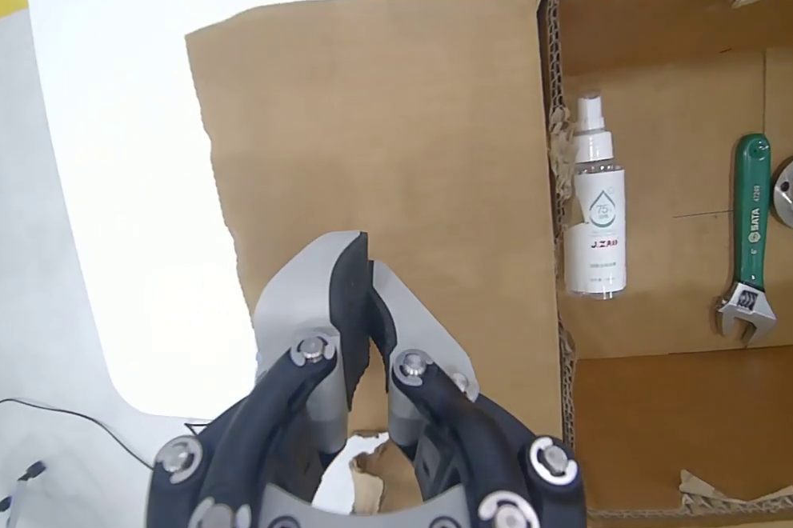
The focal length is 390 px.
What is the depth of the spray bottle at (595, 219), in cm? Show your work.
True size ≈ 13.6 cm
Endpoints: (595, 94), (595, 297)
Size in the image = 297 − 94 = 203 px
Depth = focal length × true size / size in the image = 390 × 13.6 / 203 = 26.1 cm
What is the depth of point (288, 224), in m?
0.17
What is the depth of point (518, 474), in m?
0.07
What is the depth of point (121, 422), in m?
1.27
